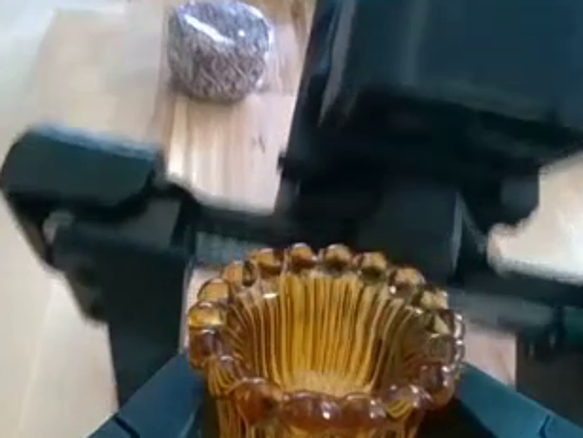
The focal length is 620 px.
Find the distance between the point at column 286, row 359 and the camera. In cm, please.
9.8
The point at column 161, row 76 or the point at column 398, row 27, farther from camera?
point at column 161, row 76
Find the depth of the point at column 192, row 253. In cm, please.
14.0
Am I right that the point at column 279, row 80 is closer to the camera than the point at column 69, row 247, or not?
Nope.
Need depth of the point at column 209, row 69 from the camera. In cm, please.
37.4
